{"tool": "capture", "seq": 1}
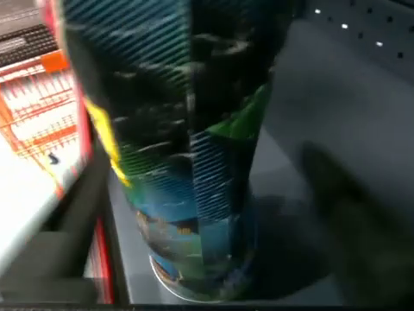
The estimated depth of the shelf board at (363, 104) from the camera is 0.28 m.
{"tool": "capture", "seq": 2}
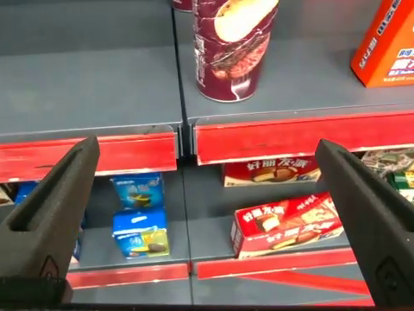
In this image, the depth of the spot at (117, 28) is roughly 0.40 m.
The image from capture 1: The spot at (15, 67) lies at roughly 0.63 m from the camera.
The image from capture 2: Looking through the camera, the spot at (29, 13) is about 0.41 m away.
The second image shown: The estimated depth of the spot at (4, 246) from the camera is 0.07 m.
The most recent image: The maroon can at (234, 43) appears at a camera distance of 0.25 m.
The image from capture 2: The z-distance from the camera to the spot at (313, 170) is 0.61 m.
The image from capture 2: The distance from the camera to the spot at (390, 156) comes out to 0.58 m.
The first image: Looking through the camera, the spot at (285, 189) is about 0.22 m away.
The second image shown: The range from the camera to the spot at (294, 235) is 0.51 m.
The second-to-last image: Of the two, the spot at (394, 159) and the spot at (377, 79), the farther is the spot at (377, 79).
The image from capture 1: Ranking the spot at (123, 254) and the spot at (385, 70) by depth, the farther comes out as the spot at (385, 70).
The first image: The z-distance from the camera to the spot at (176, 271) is 0.12 m.
